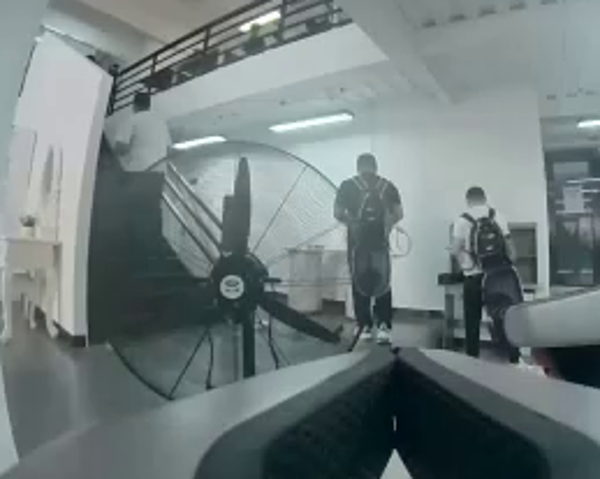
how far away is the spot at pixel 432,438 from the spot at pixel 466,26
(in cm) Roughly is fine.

328 centimetres.

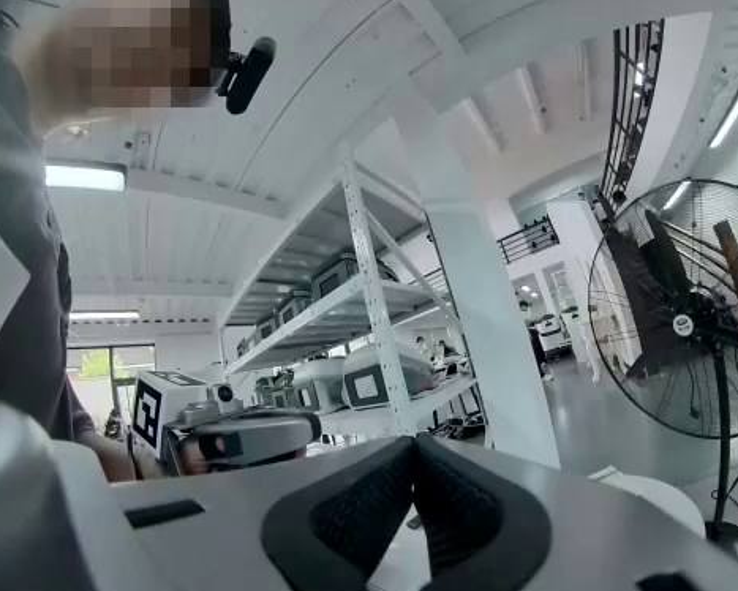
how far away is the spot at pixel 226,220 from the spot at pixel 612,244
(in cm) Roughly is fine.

423 centimetres.

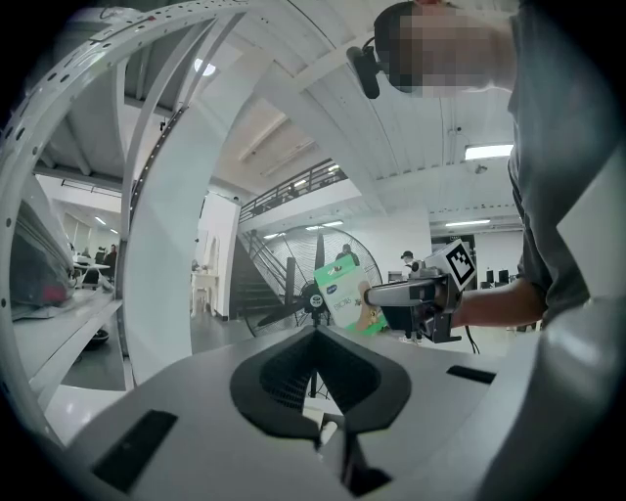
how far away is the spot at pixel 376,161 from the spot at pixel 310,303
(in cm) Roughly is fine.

258 centimetres.

